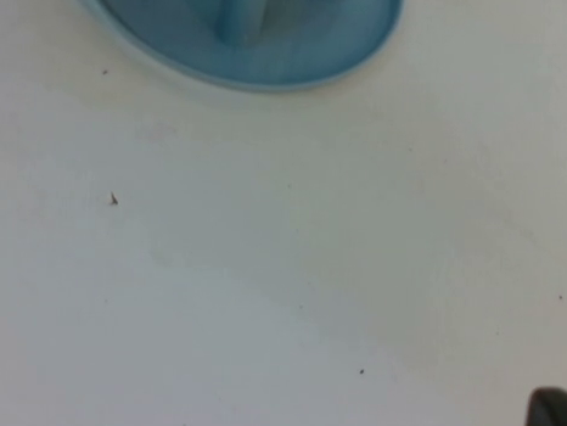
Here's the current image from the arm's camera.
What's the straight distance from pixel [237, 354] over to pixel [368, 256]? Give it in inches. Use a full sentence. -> A straight line from pixel [237, 354] to pixel [368, 256] would be 3.3 inches long.
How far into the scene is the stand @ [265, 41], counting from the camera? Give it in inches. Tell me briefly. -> The camera depth at the stand @ [265, 41] is 16.2 inches.
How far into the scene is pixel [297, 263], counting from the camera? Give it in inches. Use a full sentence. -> Seen from the camera, pixel [297, 263] lies at a depth of 13.9 inches.
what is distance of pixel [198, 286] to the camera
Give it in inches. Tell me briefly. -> Pixel [198, 286] has a depth from the camera of 13.2 inches.
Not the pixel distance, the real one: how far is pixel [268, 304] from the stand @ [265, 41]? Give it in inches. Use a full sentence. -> The stand @ [265, 41] lies at a distance from pixel [268, 304] of about 6.1 inches.
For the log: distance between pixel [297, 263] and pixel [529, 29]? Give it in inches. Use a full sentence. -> The direct distance between pixel [297, 263] and pixel [529, 29] works out to 9.2 inches.
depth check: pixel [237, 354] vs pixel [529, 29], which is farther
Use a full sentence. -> Of pixel [237, 354] and pixel [529, 29], the one farther from the camera is pixel [529, 29].
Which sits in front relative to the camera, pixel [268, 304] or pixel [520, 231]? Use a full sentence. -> Looking at pixel [268, 304] and pixel [520, 231], the camera sits closer to pixel [268, 304].
